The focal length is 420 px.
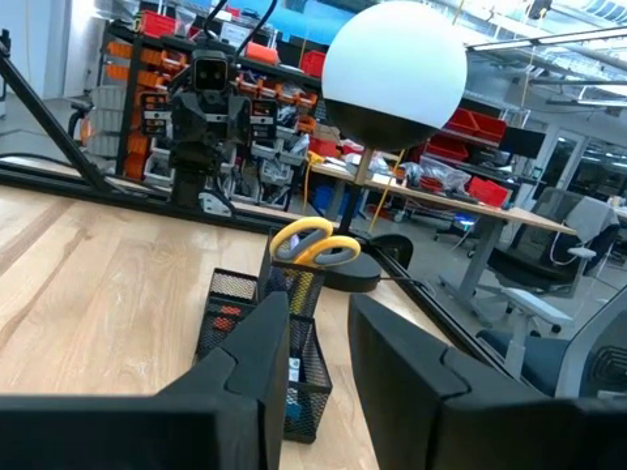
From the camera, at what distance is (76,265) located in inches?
17.95

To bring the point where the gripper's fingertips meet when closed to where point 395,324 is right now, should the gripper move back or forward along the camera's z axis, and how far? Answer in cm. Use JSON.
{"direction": "back", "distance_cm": 2.4}

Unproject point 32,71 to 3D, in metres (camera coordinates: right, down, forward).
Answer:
(-3.312, -1.932, 4.608)

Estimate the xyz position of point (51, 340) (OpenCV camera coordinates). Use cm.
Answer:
(-22.2, 8.9, 33.3)

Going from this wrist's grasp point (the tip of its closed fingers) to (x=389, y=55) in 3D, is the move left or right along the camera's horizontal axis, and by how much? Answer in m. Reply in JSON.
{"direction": "right", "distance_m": 0.094}

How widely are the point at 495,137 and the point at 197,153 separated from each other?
4.767 metres

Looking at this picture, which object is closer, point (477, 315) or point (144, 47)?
point (144, 47)

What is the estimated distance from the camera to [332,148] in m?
2.806

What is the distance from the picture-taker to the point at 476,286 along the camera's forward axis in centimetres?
318.8

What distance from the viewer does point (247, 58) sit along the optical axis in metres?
2.117

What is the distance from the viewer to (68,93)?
4.952m

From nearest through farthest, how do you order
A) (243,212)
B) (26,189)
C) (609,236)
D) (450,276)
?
1. (26,189)
2. (243,212)
3. (609,236)
4. (450,276)

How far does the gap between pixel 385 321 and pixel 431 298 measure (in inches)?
22.75

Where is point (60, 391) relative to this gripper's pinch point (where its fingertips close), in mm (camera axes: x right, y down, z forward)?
(-185, 95, 177)

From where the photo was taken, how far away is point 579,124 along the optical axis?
5149 mm

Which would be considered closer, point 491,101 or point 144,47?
point 144,47

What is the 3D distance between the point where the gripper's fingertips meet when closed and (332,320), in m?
0.415

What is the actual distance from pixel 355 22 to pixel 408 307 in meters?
0.401

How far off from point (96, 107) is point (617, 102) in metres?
5.404

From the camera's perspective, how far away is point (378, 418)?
0.272 ft

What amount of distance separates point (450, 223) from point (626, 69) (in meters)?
2.510

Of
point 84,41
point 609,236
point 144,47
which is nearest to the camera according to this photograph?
point 144,47

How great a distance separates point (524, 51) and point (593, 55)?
672 mm

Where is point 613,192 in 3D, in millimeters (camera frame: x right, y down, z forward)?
(3454, -491, 5151)

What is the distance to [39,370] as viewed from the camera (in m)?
0.298

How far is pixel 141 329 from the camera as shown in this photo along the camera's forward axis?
38.4 cm

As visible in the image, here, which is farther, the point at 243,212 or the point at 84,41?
the point at 84,41
